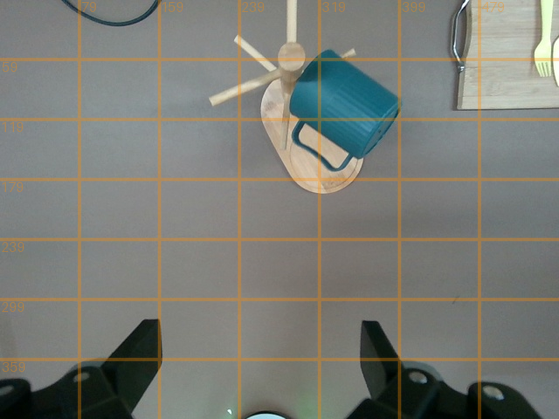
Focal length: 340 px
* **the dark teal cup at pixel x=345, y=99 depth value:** 12.9 inches
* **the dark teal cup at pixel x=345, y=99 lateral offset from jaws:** 2.8 inches right
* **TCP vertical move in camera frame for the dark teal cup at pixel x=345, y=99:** up
